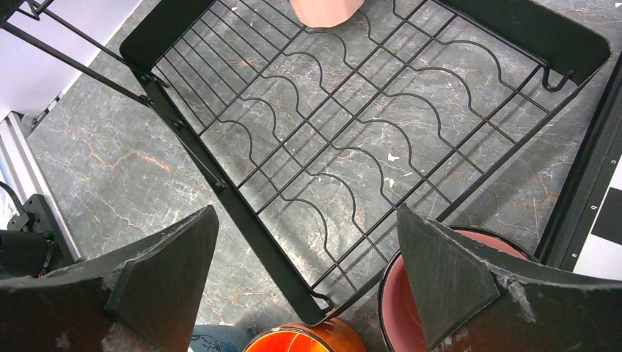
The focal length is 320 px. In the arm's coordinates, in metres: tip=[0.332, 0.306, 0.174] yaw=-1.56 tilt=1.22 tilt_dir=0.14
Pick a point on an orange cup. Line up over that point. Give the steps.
Orange cup: pixel (331, 336)
Spot straight below the gripper: (364, 245)
Error right in the picture ≈ -0.016 m
Error up in the picture ≈ -0.069 m
Picture right, in the arm's axes = (cos(yaw), sin(yaw)) = (cos(-1.56), sin(-1.56)) = (0.011, -1.000)
Picture up, in the arm's axes = (-sin(yaw), cos(yaw)) = (1.000, 0.011)
Move = error right × picture right + error up × picture up = -0.016 × (0.011, -1.000) + (-0.069) × (1.000, 0.011) = (-0.069, 0.015) m
Target = tip + move = (0.332, 0.306) + (-0.069, 0.015) = (0.263, 0.321) m
Distance to move = √((-0.069)² + 0.015²) = 0.071 m
Lined up to begin with (within 0.02 m)? 0.071 ≥ 0.02, so no
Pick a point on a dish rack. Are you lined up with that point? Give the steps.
Dish rack: pixel (359, 117)
Spot straight below the gripper: (364, 245)
Error right in the picture ≈ 0.003 m
Error up in the picture ≈ 0.131 m
Picture right, in the arm's axes = (cos(yaw), sin(yaw)) = (cos(-1.56), sin(-1.56)) = (0.011, -1.000)
Picture up, in the arm's axes = (-sin(yaw), cos(yaw)) = (1.000, 0.011)
Move = error right × picture right + error up × picture up = 0.003 × (0.011, -1.000) + 0.131 × (1.000, 0.011) = (0.131, -0.002) m
Target = tip + move = (0.332, 0.306) + (0.131, -0.002) = (0.463, 0.304) m
Distance to move = √(0.131² + (-0.002)²) = 0.131 m
Lined up (within 0.02 m)? 0.131 ≥ 0.02, so no
